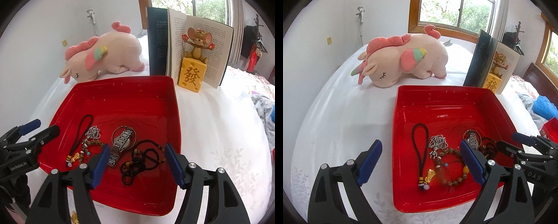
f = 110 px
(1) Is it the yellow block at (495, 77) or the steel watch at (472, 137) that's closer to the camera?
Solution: steel watch
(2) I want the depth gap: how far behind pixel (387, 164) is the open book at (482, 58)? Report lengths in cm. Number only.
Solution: 5.4
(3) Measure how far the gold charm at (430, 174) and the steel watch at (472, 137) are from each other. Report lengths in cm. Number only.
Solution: 11.8
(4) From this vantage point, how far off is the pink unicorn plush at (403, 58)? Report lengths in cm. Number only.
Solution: 24.4
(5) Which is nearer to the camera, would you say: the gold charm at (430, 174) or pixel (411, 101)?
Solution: gold charm at (430, 174)
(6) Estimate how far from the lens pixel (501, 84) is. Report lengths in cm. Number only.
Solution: 33.4
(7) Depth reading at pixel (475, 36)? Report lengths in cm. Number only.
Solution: 140.5
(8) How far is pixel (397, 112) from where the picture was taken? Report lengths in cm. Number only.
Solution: 20.5
